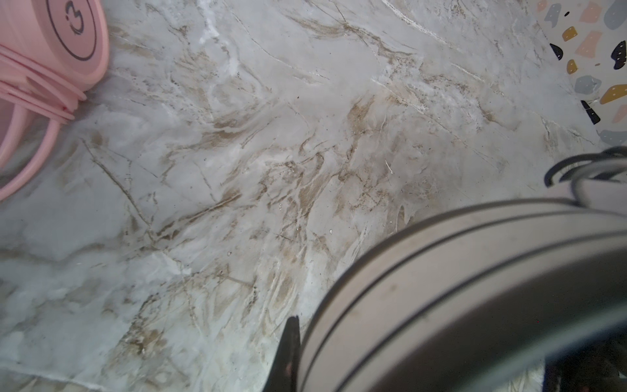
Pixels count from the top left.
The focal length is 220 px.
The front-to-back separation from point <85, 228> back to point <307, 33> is 10.4 centimeters.
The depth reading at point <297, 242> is 22.3 centimeters.
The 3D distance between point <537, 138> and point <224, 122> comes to 49.1 centimeters.
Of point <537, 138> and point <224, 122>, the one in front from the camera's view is point <224, 122>.
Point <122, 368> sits 16.8 centimeters from the camera.
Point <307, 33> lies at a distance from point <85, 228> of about 30.6 centimeters.
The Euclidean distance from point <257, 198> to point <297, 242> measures 5.8 centimeters.
